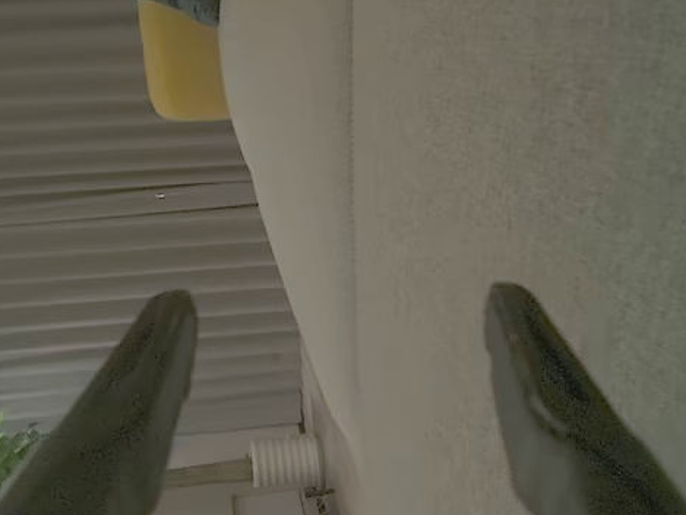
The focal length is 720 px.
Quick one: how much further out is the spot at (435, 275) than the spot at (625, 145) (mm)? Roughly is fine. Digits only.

112

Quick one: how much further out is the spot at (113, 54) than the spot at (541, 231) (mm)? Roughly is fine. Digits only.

3466

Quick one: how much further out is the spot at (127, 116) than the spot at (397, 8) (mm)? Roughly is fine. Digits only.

3497

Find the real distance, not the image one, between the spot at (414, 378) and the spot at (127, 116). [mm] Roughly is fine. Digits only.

3750

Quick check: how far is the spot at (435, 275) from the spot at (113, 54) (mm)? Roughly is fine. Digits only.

3743

